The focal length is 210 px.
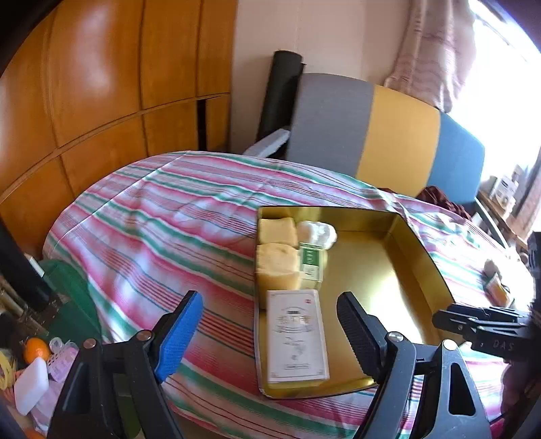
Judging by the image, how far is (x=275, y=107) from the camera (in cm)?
97.4

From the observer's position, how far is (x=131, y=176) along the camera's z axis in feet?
1.652

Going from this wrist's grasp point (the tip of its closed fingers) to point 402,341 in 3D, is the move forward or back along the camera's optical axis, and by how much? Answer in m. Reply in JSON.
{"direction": "back", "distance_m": 0.067}

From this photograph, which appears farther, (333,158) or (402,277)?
(333,158)

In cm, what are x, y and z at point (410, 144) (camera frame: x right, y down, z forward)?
(69.2, -44.7, 76.3)

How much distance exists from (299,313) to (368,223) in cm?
25.5

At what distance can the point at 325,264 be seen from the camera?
0.313m

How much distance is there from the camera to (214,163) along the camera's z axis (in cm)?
56.4

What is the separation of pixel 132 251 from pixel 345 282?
341 mm

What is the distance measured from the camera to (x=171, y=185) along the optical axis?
469 millimetres

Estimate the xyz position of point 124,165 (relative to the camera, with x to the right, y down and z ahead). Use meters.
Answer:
(-0.569, -0.279, 0.637)

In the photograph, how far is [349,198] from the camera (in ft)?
1.540

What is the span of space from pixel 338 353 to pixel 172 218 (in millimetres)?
359

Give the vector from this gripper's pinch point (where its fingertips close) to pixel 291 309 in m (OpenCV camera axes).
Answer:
(0.023, 0.037, 0.063)

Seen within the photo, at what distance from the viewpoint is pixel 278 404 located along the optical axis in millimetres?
161

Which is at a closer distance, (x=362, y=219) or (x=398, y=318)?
(x=398, y=318)

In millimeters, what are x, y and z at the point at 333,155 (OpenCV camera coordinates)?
(320, -400, 943)

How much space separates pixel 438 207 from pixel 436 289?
41.9 centimetres

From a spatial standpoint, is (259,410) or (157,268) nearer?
(259,410)

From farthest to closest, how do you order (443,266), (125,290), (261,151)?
(261,151)
(443,266)
(125,290)

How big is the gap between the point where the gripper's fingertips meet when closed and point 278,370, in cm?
8.0

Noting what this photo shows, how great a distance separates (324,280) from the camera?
0.289 metres

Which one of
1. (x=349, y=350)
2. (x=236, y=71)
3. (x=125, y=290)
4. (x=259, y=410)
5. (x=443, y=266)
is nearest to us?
(x=259, y=410)

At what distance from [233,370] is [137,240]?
26.4 cm

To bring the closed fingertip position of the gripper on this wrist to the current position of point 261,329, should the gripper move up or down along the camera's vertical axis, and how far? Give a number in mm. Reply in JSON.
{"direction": "down", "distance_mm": 59}

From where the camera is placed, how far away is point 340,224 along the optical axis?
14.32 inches

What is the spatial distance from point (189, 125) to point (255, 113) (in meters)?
0.500
